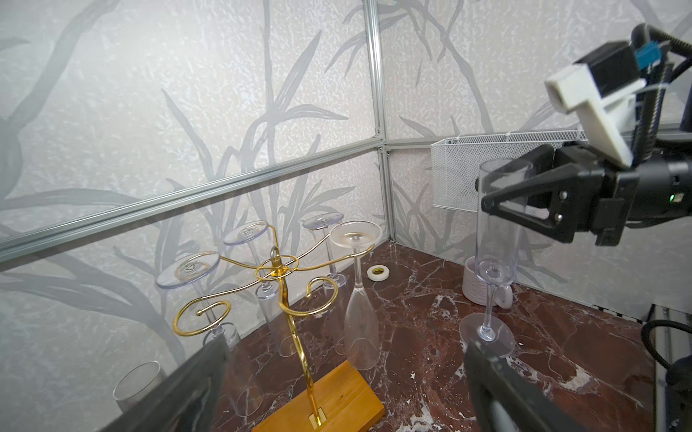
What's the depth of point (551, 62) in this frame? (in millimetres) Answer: about 543 millimetres
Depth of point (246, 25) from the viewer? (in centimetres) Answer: about 58.8 centimetres
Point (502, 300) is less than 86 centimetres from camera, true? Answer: yes
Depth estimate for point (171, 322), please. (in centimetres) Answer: about 57.9 centimetres
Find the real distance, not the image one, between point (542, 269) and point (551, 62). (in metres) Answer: about 0.500 metres
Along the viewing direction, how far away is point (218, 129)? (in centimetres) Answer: about 58.6 centimetres
